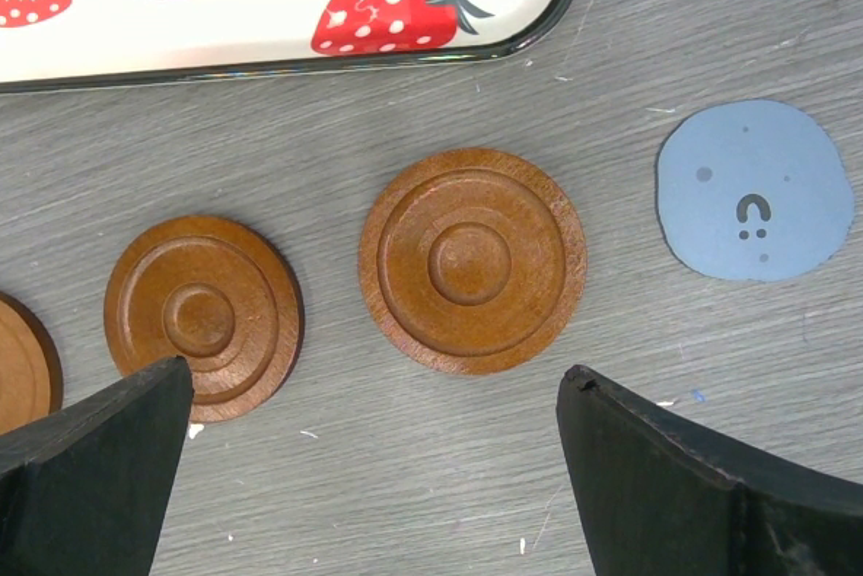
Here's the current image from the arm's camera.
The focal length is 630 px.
Is the wooden coaster at (474, 253) within 4.8 cm of the gripper's line of approach?
no

Along the approach direction, how far is the strawberry-print tray at (24, 19) past the fingertips? Measure in centimetres.
25.2 cm

What is the depth gap between the gripper fingertips and the brown coaster at (203, 293), along the approach direction only? Measure in centimetres.
13.4 cm

Tell me the sideways offset of the brown coaster at (203, 293) relative to the end effector. Measure in centimetres.
9.1 cm left

Is the strawberry-print tray at (24, 19) found on the right side of the jaws from the camera's view?
no

How far does the TCP still need to travel forward to reach the level of the wooden coaster at (474, 253)? Measure in centimetres.
13.3 cm

